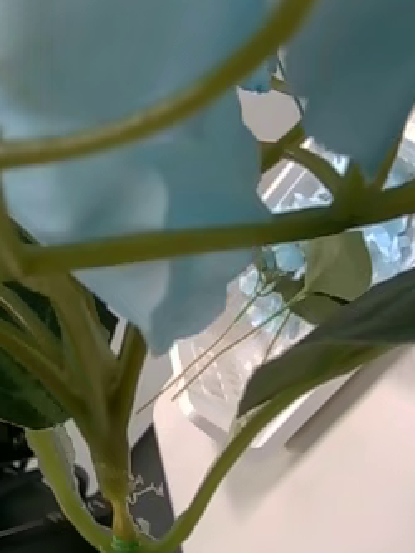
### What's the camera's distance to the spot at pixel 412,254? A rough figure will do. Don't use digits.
seventy-three centimetres

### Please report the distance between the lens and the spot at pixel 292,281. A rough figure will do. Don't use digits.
seventy-nine centimetres

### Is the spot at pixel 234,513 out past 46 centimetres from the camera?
yes

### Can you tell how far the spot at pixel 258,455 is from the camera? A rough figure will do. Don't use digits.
seventy-six centimetres

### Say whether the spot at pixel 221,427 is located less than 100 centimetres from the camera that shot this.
yes

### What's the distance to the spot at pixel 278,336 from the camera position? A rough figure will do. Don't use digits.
eighty-three centimetres

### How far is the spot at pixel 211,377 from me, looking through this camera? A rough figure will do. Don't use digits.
eighty-one centimetres

